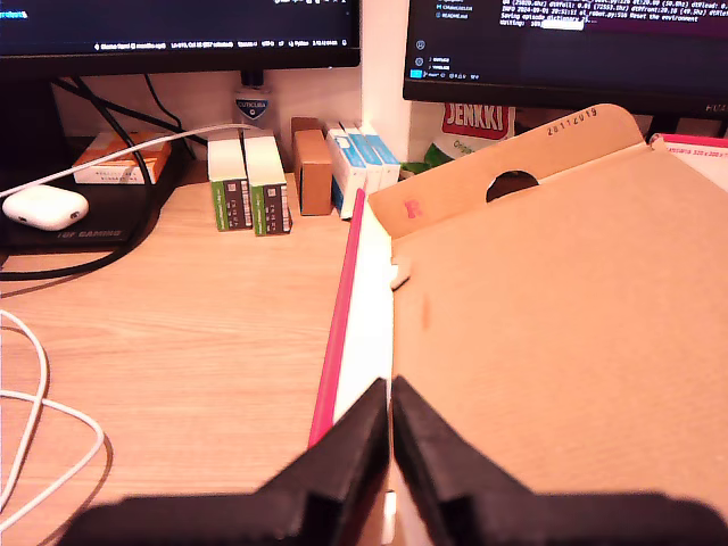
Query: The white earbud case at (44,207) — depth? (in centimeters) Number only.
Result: 42.7
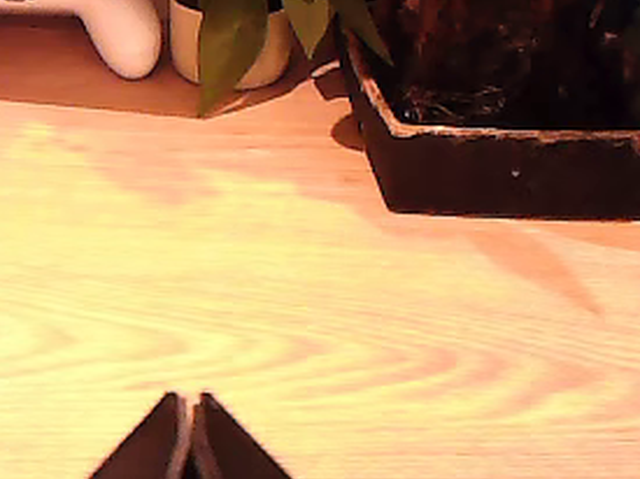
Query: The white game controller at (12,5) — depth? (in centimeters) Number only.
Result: 56.2
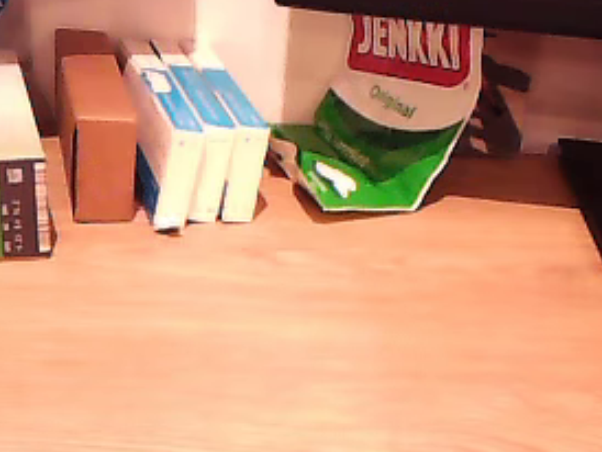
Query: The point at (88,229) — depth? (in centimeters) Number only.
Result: 50.0
